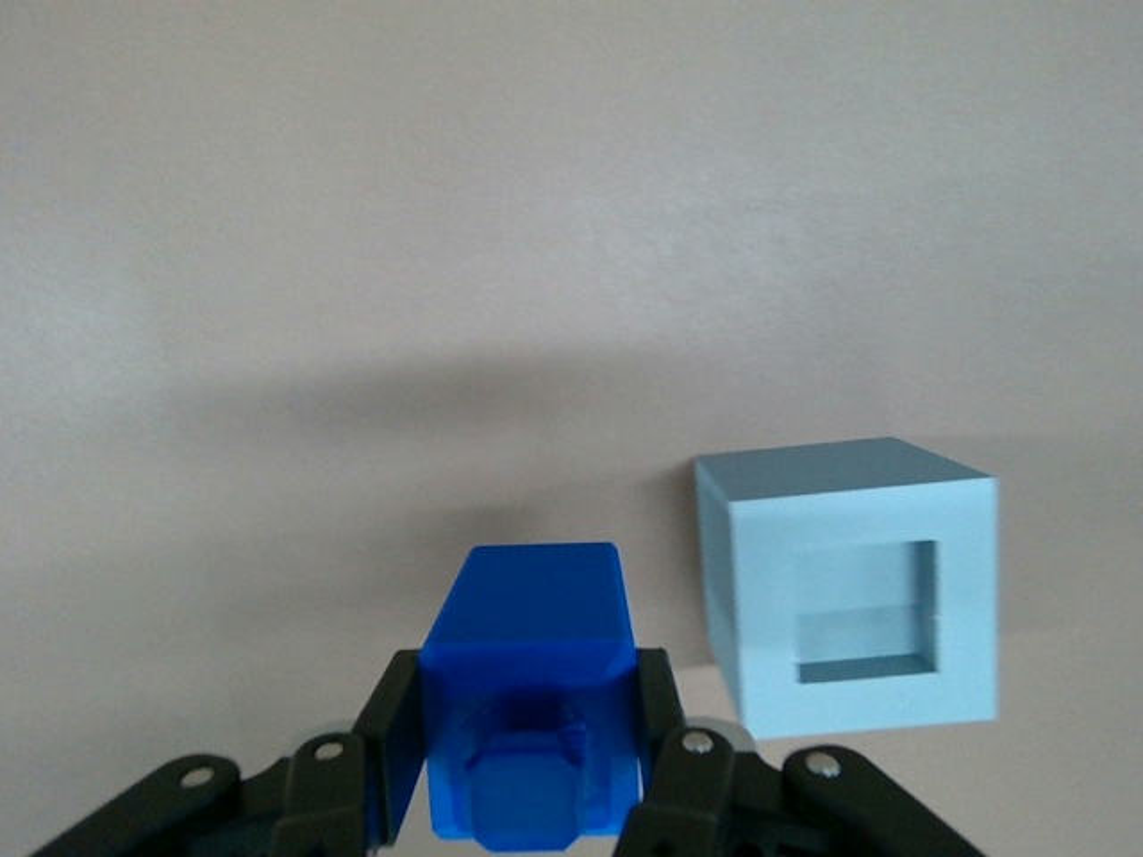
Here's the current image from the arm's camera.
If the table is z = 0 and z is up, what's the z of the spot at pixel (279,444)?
Its height is 0.0 cm.
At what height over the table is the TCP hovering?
The tips are 16.3 cm up.
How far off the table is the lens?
The camera is at 30.8 cm.
